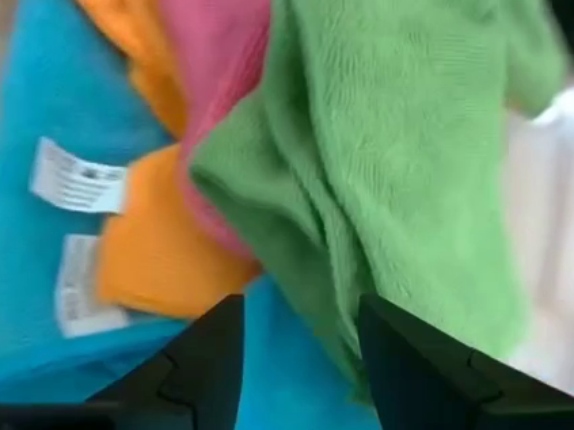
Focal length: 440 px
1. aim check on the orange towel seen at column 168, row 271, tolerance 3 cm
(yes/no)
no
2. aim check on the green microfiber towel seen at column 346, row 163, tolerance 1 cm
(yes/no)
no
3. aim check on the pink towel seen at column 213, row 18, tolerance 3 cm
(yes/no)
no
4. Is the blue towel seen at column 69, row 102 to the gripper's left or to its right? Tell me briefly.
Left, no doubt.
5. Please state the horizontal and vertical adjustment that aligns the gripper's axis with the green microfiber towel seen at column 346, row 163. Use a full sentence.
It's 1.3 cm to the right and 3.0 cm up in the gripper's frame.
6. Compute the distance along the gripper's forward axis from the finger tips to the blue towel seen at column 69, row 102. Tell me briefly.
That'd be 7.3 cm.
